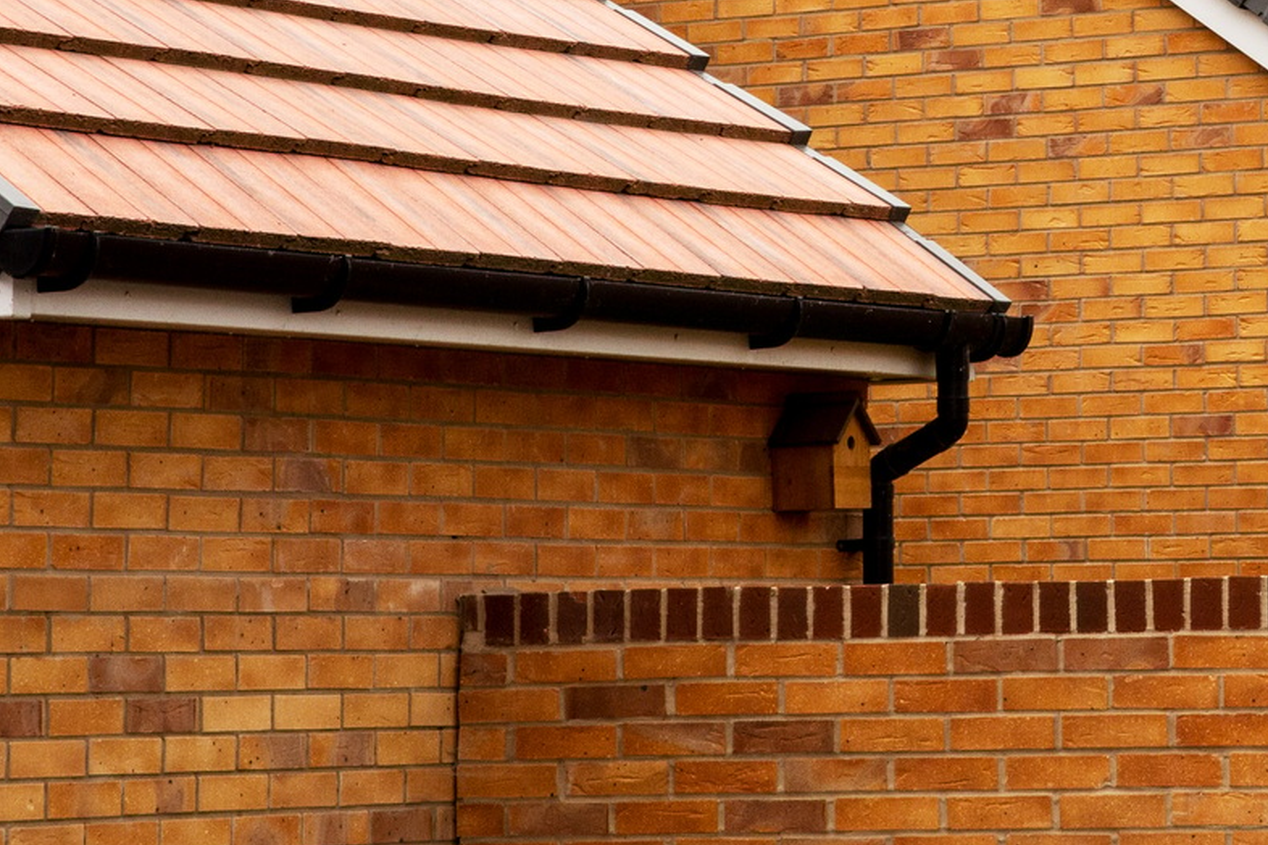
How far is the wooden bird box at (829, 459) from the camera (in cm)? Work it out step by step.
Edges: (822, 390), (822, 512)
Physical size ≈ 31.6 cm
Size in the image = 512 - 390 = 122 px
Focal length ≈ 3630 px
Depth = focal length · physical size / size in the image = 3630 · 31.6 / 122 = 940.2 cm
